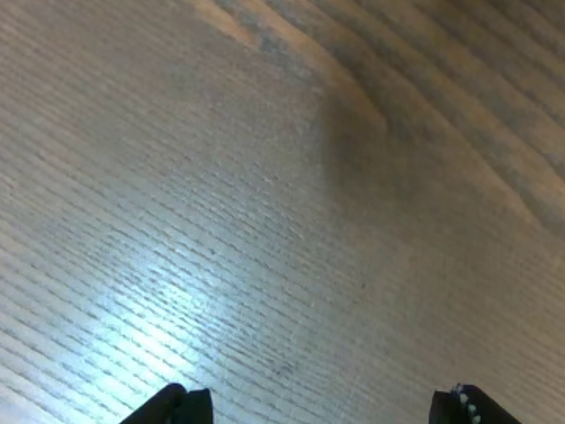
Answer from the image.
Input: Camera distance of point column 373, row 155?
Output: 20.7 centimetres
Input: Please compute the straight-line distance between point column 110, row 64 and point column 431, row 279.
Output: 15.6 centimetres
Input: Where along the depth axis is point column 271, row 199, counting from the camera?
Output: 21.0 centimetres
